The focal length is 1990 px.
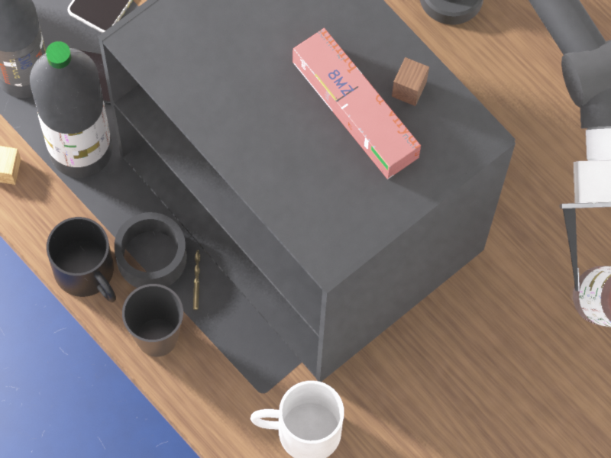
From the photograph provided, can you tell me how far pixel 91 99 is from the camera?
2546 mm

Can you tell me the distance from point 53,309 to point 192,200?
0.98m

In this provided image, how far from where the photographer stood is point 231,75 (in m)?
2.40

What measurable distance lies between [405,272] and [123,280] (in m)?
0.42

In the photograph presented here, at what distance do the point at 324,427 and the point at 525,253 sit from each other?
0.37 metres

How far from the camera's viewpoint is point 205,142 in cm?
236.5

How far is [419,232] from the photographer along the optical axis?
7.823 ft

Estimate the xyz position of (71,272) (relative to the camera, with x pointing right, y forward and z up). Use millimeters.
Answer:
(-317, 2700, -59)

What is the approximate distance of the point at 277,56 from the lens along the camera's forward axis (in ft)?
7.89

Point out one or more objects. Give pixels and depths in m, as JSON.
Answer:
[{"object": "mug", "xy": [306, 420], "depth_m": 2.633}]

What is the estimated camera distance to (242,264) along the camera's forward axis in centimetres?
270.3

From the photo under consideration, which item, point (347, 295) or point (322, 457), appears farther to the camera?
point (322, 457)

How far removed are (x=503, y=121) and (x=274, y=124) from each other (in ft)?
1.72

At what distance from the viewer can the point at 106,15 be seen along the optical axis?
9.283 ft

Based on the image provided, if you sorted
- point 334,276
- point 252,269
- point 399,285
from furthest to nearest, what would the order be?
point 252,269
point 399,285
point 334,276

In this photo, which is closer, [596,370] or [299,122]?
[299,122]

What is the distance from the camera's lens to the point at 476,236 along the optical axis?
2621mm

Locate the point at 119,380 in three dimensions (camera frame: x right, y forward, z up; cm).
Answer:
(-33.7, 360.4, -27.4)
